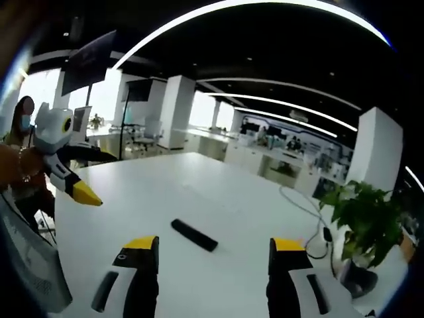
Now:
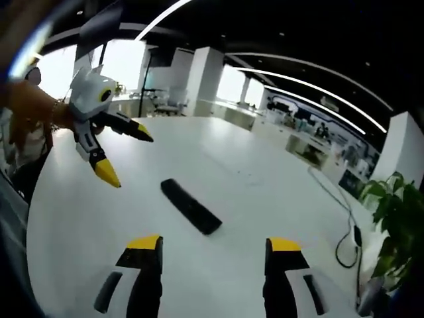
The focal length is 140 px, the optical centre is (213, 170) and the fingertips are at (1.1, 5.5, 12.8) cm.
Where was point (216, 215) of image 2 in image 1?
[211, 238]
